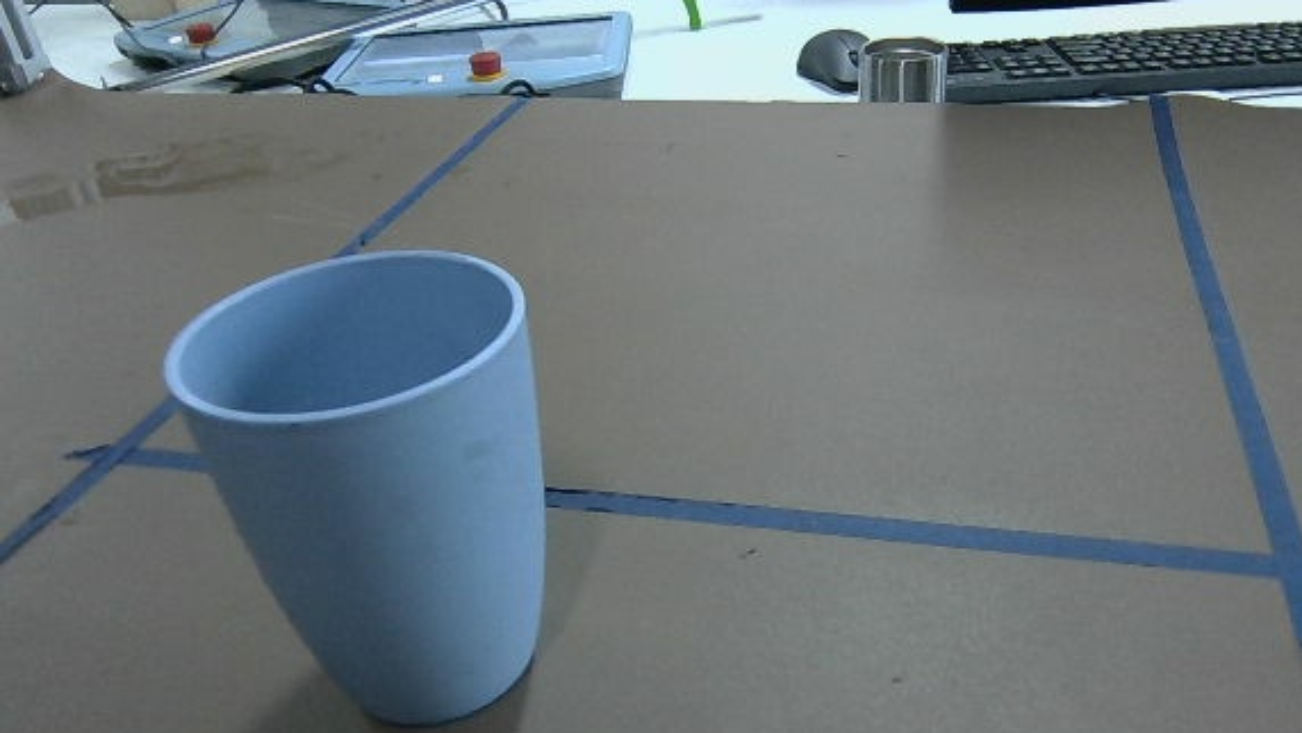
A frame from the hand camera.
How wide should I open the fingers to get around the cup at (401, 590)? 7.1 centimeters.
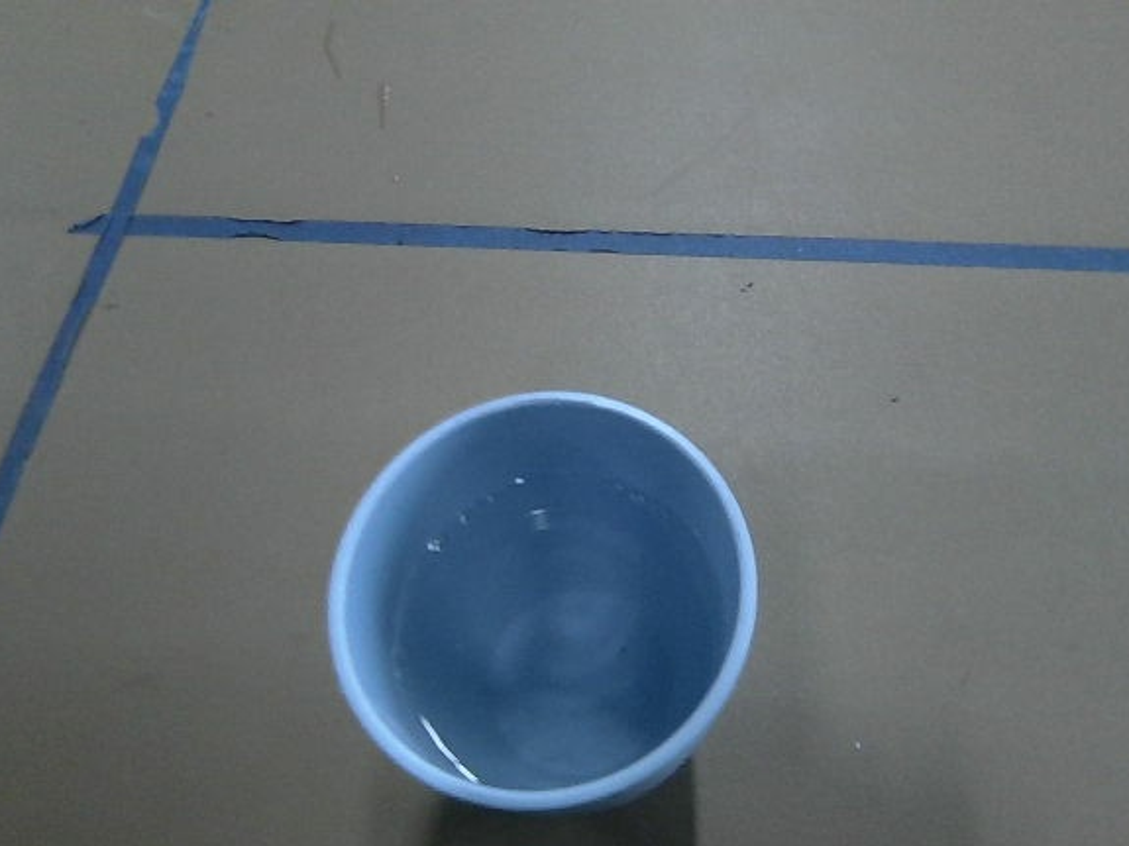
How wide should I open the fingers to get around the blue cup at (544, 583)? 7.8 centimeters.
